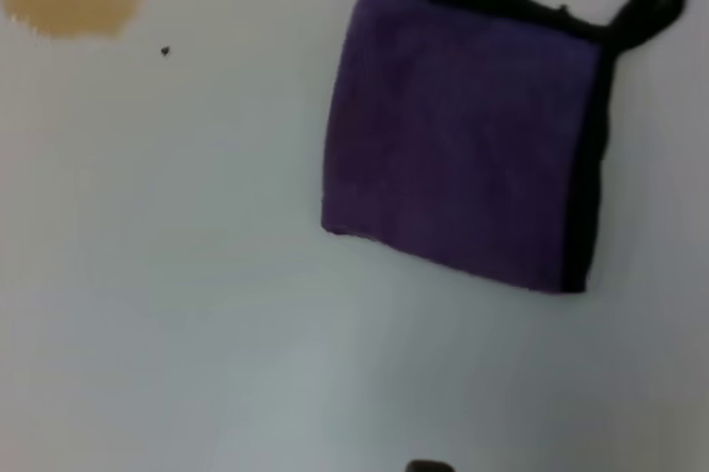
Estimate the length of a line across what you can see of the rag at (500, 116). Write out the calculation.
Physical size ~ 11.7 cm
Edges: (338, 73), (606, 144)
Size in pixels = sqrt((606 - 338)**2 + (144 - 73)**2) = 277 px
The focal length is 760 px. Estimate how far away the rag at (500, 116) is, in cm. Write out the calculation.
Depth = focal length * physical size / size in pixels = 760 * 11.7 / 277 = 32.1 cm
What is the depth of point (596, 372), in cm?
32.0
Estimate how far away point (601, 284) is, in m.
0.322
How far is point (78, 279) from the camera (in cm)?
34.0
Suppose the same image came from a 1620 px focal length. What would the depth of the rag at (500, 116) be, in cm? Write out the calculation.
Depth = focal length * physical size / size in pixels = 1620 * 11.7 / 277 = 68.4 cm
